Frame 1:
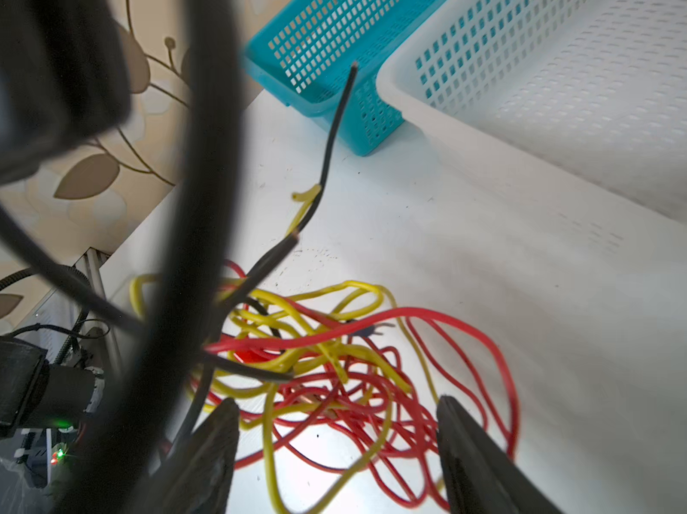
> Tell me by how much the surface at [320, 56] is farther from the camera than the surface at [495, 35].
The surface at [320, 56] is farther by 171 mm.
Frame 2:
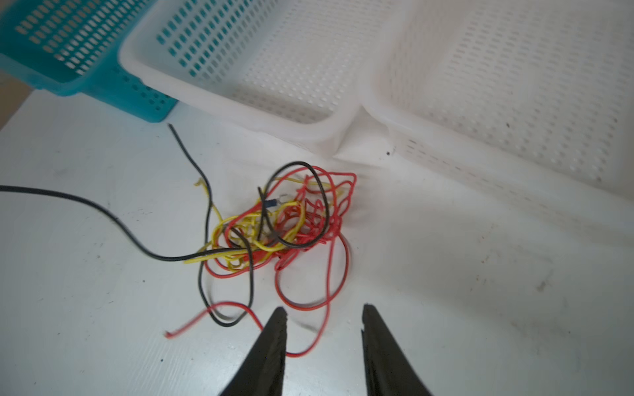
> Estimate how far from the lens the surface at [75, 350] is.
Estimated at 242 mm.
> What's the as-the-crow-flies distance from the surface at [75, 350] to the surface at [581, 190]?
453 mm
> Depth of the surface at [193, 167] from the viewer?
Roughly 296 mm from the viewpoint.
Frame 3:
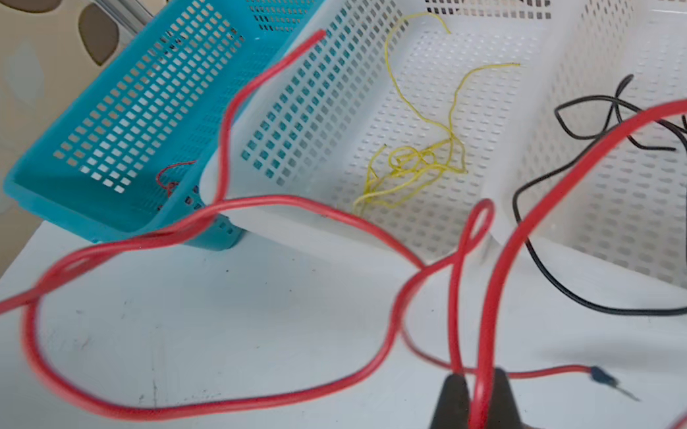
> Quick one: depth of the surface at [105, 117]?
The surface at [105, 117] sits about 609 mm away.
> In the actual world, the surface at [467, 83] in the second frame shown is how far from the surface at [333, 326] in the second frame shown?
Close to 287 mm.
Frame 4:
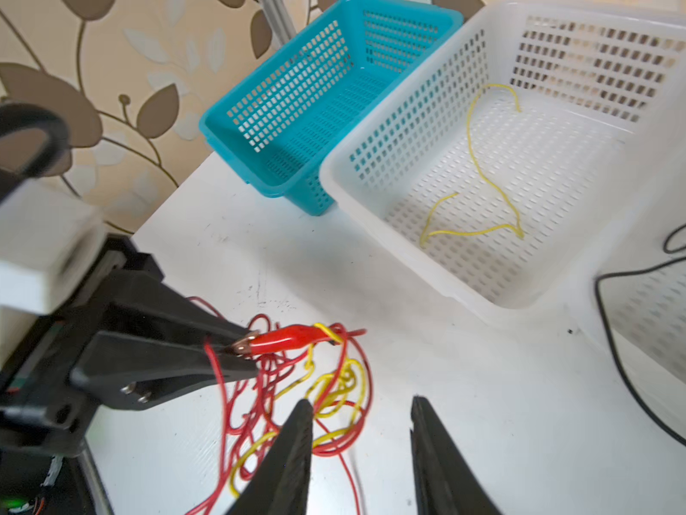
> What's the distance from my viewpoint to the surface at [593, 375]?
Roughly 245 mm.
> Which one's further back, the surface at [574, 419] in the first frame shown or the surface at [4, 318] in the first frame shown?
The surface at [4, 318] in the first frame shown is further.
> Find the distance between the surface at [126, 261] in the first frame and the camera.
Roughly 489 mm from the viewpoint.
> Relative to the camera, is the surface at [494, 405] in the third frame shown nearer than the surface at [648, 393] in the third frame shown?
Yep
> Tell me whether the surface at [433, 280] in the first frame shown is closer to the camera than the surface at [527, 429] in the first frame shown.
Nope
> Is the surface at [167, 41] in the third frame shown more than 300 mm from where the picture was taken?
Yep
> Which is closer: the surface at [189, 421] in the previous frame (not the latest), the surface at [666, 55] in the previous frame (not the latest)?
That's the surface at [666, 55] in the previous frame (not the latest).
